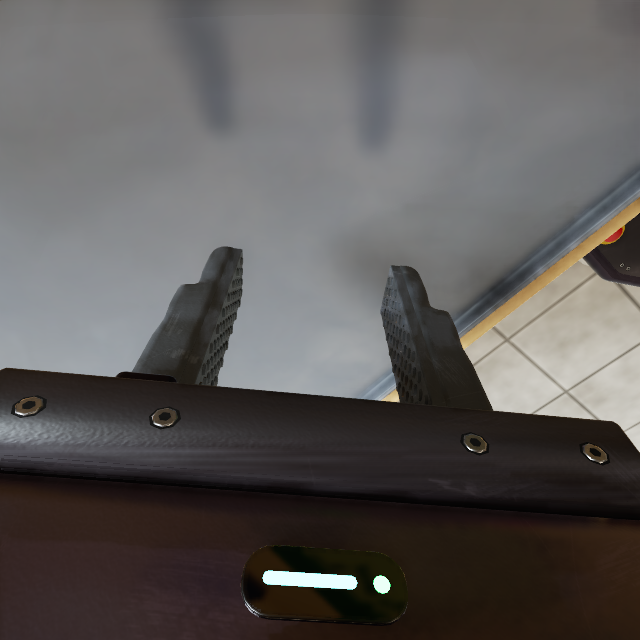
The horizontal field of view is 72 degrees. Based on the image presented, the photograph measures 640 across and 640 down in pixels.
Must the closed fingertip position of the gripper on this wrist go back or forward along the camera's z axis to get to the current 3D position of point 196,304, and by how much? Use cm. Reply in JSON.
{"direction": "back", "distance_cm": 4.3}

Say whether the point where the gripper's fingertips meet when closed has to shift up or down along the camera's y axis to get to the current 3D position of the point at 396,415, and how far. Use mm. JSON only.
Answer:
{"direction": "down", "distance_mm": 31}

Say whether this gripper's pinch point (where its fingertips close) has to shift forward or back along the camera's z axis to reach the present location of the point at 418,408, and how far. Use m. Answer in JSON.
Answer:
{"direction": "back", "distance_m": 0.085}

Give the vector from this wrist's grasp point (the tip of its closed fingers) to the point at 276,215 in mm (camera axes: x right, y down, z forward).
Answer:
(-18, -34, 40)

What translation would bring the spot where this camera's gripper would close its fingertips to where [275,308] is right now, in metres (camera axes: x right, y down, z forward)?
(-0.021, 0.009, 0.067)

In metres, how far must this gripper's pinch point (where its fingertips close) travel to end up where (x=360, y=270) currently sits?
0.06

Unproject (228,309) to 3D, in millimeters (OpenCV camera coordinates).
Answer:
(-27, -3, 131)

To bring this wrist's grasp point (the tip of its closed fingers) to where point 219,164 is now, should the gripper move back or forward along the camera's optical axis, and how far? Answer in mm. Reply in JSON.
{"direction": "forward", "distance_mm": 28}

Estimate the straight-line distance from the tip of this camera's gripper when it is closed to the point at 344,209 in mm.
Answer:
54

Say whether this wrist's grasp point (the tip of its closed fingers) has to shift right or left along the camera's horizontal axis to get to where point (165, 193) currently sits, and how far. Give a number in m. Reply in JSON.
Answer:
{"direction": "left", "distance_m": 0.067}

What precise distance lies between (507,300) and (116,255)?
0.630ft

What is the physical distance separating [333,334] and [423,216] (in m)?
0.08

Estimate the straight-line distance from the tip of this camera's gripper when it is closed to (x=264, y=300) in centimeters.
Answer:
7.0

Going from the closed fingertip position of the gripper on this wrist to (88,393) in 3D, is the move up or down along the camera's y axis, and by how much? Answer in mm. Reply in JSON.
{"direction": "down", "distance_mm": 27}

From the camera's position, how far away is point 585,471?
0.233 feet

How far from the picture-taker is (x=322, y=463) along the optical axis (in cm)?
6.6

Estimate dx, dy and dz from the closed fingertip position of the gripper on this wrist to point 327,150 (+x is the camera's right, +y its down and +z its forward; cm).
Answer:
(0.5, -5.8, 2.5)

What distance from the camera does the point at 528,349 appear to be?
1.22 metres

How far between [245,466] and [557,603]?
4.2 cm

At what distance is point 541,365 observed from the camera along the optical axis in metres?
1.25
